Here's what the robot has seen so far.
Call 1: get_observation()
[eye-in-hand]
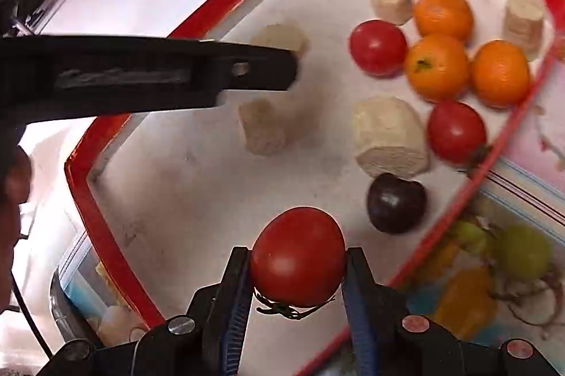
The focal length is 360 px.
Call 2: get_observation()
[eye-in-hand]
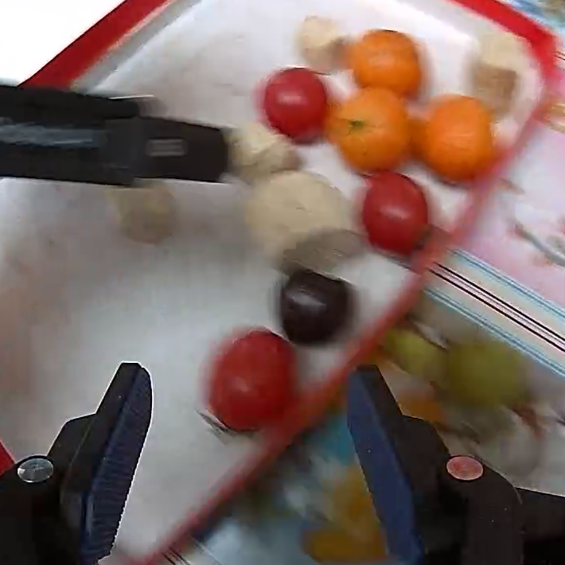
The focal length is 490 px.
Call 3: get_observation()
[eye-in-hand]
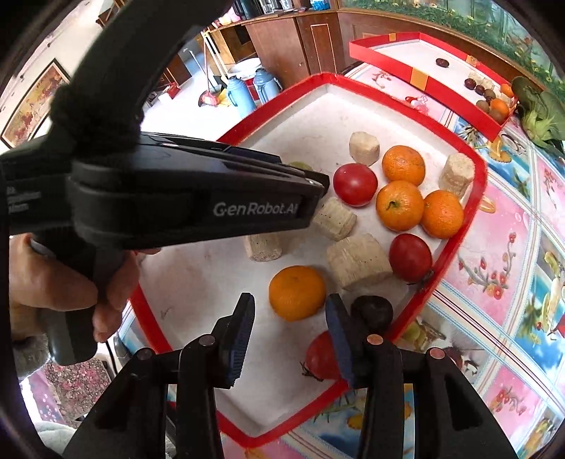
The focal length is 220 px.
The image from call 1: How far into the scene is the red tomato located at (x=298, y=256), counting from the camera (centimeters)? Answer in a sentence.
The photo places the red tomato located at (x=298, y=256) at a depth of 10.4 cm.

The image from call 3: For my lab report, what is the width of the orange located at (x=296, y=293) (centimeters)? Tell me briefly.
The orange located at (x=296, y=293) is approximately 3.7 cm in width.

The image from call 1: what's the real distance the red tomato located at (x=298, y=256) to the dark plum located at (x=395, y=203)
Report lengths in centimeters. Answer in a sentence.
In the real scene, the red tomato located at (x=298, y=256) and the dark plum located at (x=395, y=203) are separated by 6.5 cm, point to point.

